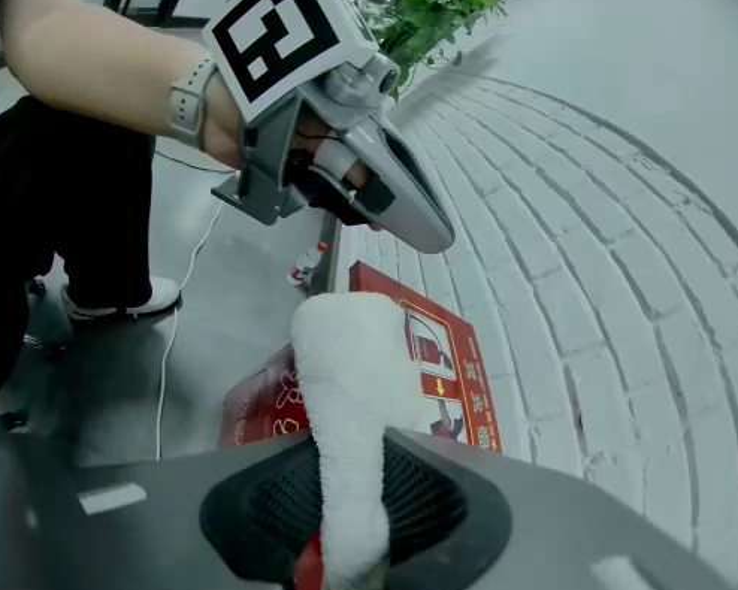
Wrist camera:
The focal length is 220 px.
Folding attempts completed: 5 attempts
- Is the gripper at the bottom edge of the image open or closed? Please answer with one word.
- Closed
- For this image, is the white cloth @ [345, 393] less than 170 millimetres away from the camera? Reply YES or NO.
- YES.
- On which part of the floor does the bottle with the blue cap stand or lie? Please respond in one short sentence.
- The bottle's cap is red rather than blue, and the bottle is on the floor near the wall.
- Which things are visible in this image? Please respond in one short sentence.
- The image shows a fluffy white item, a red box, a bottle, a green plant, a white brick wall, a cable, two grippers and part of a person.
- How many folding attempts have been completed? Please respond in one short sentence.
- A total of 5 attempts have been completed.
